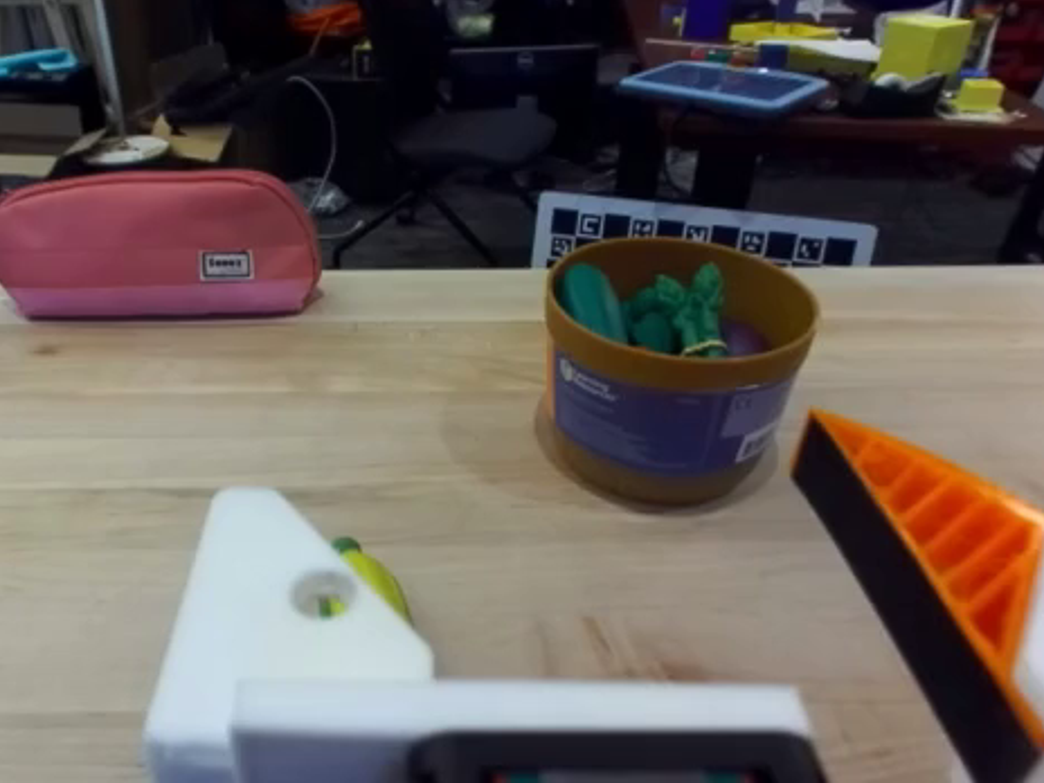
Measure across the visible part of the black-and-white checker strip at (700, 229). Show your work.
Actual size ~ 64.9 cm
Edge pixels: (536, 229), (876, 229)
Size in the image = 876 - 536 = 340 px
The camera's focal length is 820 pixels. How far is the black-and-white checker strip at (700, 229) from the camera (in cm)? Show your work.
Depth = focal length * actual size / size in the image = 820 * 64.9 / 340 = 156.5 cm
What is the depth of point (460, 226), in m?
2.792
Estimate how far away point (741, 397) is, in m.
0.387
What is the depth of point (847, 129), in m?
1.445
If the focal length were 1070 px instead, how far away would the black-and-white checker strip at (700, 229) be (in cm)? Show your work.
Depth = focal length * actual size / size in the image = 1070 * 64.9 / 340 = 204.2 cm
